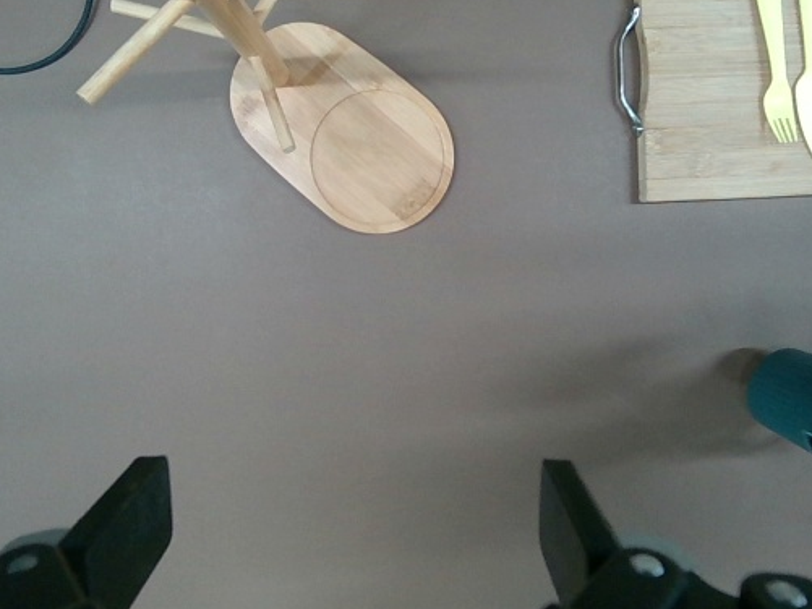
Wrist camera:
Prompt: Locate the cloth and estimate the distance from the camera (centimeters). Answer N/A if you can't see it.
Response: N/A

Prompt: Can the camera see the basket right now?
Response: No

